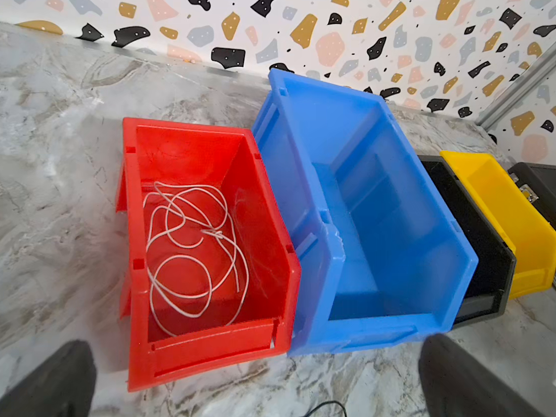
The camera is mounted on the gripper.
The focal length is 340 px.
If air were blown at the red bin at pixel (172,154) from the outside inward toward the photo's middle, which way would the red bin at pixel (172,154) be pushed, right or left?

right

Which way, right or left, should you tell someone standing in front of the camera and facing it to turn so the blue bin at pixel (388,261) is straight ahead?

left

